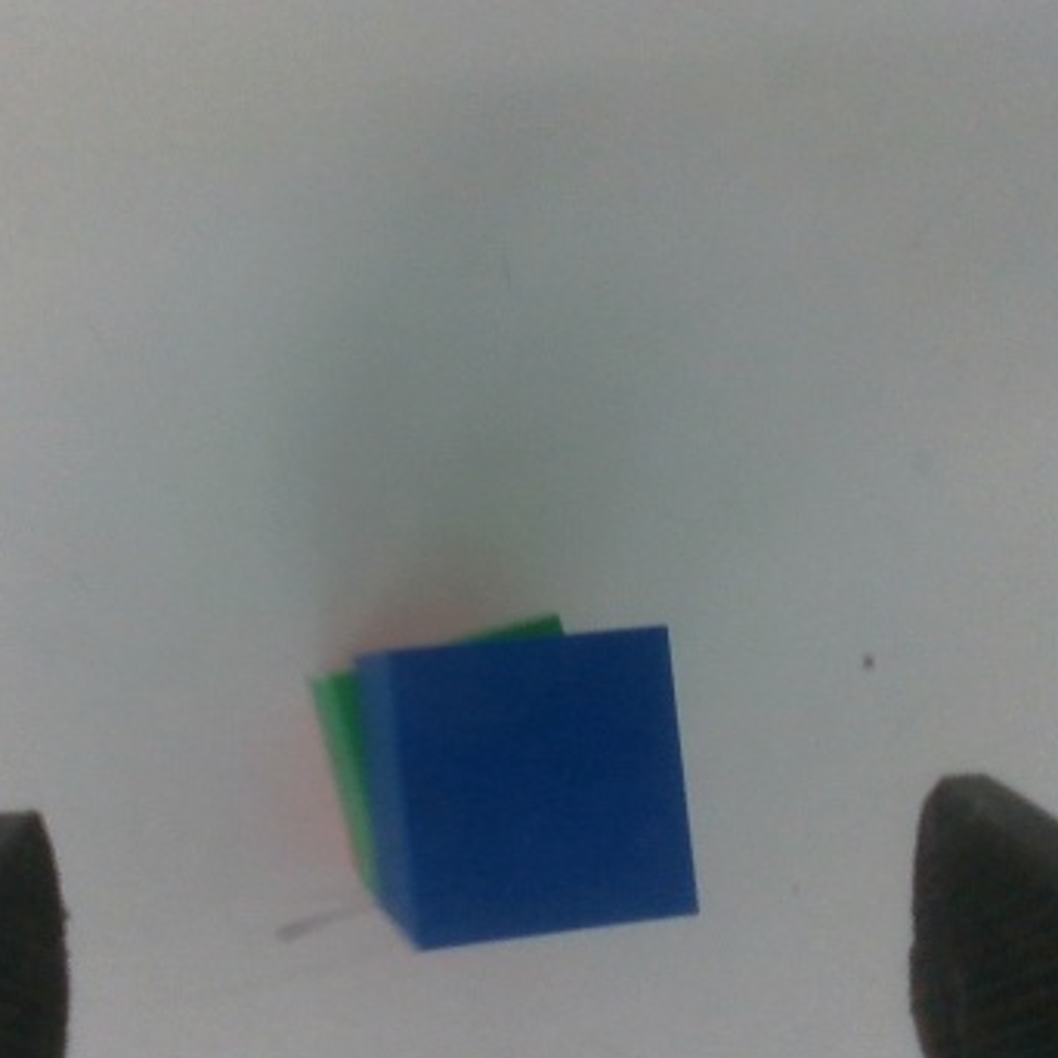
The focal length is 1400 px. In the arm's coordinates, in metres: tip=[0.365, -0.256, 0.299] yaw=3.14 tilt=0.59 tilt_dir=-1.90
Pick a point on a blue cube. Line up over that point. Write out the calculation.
Blue cube: at (527, 781)
Where the gripper would land: (295, 828)
Offset right in the picture ~ 0.032 m
Offset up in the picture ~ 0.009 m
Picture right, in the arm's axes = (cos(yaw), sin(yaw)) = (cos(3.14), sin(3.14)) = (-1.000, 0.002)
Picture up, in the arm's axes = (-sin(yaw), cos(yaw)) = (-0.002, -1.000)
Move = offset right * picture right + offset up * picture up = 0.032 * (-1.000, 0.002) + 0.009 * (-0.002, -1.000) = (-0.032, -0.009) m
Goal = tip + move = (0.365, -0.256) + (-0.032, -0.009) = (0.333, -0.265) m
Distance to move = sqrt((-0.032)**2 + (-0.009)**2) = 0.033 m
Already lined up (within 0.02 m)? 0.033 >= 0.02, so no
